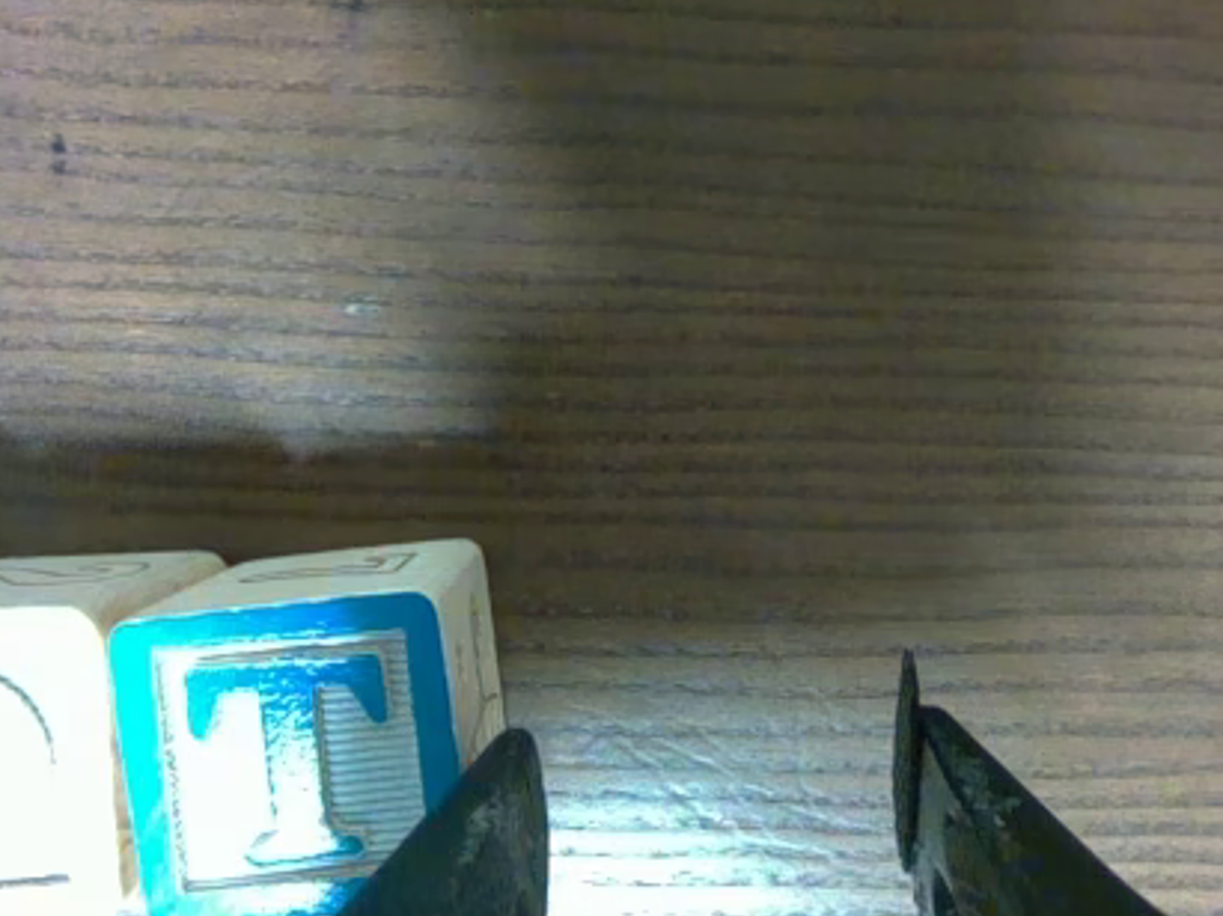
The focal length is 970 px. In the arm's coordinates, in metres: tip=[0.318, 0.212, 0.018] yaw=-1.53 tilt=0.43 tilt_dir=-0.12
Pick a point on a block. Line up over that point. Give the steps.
Block: pixel (305, 673)
Going straight down, the gripper lands at: (685, 732)
Offset right in the picture ≈ -0.036 m
Offset up in the picture ≈ 0.015 m
Picture right, in the arm's axes = (cos(yaw), sin(yaw)) = (cos(-1.53), sin(-1.53)) = (0.041, -0.999)
Picture up, in the arm's axes = (-sin(yaw), cos(yaw)) = (0.999, 0.041)
Move = offset right · picture right + offset up · picture up = -0.036 · (0.041, -0.999) + 0.015 · (0.999, 0.041) = (0.014, 0.037) m
New position = tip + move = (0.318, 0.212) + (0.014, 0.037) = (0.332, 0.249) m
Length of the move = √(0.014² + 0.037²) = 0.040 m
Already lined up (within 0.02 m)? 0.040 ≥ 0.02, so no
